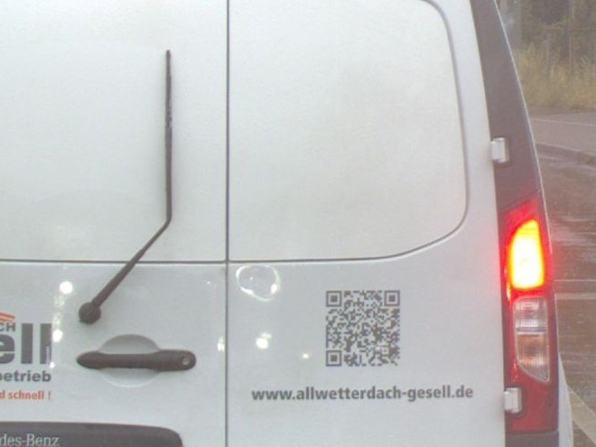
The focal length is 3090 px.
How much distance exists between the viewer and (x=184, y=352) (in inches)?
243

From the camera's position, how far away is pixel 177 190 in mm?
6167

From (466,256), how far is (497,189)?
0.15 metres

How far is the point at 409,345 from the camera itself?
6231 mm

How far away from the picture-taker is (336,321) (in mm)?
6175

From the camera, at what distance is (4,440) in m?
6.17

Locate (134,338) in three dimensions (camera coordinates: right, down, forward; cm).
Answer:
(-33, 23, 618)

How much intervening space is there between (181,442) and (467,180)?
30.5 inches

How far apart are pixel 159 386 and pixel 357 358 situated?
1.31ft

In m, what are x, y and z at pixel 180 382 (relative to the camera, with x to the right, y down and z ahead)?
(-0.23, 0.31, 6.15)

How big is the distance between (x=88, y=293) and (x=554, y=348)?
955 mm

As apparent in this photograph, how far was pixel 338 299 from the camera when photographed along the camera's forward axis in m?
6.15

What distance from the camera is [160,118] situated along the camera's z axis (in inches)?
242

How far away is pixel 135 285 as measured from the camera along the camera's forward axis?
20.3ft

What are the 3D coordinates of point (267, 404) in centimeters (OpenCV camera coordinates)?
(-6, 36, 619)

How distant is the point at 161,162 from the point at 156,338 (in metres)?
0.35

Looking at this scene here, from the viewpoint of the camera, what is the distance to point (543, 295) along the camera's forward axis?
275 inches

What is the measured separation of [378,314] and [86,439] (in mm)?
633
